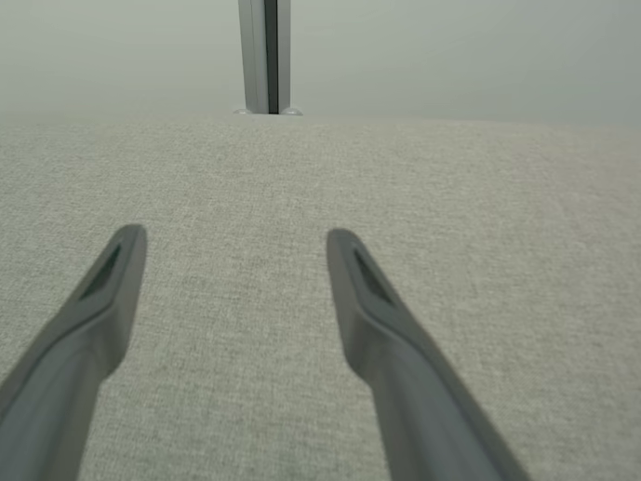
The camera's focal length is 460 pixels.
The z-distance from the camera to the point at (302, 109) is 69.5 centimetres.
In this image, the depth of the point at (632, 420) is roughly 18.0 centimetres.
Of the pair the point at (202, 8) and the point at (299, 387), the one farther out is the point at (202, 8).
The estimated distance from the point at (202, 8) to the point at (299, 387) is 59.3 centimetres.
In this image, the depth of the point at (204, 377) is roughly 17.7 centimetres.
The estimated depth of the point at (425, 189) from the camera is 29.3 centimetres.
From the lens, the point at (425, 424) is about 7.0 centimetres away.
